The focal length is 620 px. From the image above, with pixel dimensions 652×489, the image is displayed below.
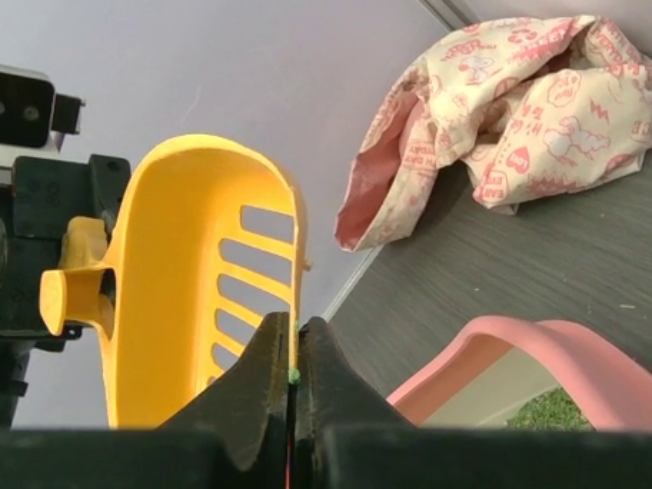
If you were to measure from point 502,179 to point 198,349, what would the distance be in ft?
1.607

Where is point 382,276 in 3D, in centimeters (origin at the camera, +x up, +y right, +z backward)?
(-4.2, 7.3, -81.0)

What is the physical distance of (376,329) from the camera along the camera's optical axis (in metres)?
0.763

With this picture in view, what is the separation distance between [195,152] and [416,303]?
0.598 m

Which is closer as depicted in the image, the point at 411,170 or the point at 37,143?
the point at 37,143

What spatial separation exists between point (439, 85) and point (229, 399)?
0.610 metres

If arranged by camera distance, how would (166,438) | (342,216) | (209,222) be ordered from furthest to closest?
(342,216) → (209,222) → (166,438)

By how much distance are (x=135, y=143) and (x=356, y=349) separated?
14.85 inches

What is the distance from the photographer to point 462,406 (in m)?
0.523

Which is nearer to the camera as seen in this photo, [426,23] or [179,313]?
[179,313]

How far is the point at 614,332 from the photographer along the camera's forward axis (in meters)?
0.526

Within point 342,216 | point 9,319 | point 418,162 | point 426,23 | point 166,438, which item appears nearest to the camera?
point 166,438

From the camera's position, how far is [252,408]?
0.086 m

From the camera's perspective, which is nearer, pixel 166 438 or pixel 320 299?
pixel 166 438

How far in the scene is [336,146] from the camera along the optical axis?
0.868m

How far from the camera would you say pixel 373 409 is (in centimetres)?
8.7

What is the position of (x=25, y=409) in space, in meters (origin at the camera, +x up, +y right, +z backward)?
(-0.227, -0.413, -0.828)

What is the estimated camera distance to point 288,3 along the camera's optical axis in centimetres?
77.9

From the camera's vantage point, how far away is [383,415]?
0.279 ft

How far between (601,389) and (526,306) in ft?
0.831

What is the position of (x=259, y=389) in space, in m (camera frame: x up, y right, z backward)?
(-0.022, -0.010, -0.094)

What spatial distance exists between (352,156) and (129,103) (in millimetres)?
312

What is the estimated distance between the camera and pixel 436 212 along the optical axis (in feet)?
2.588
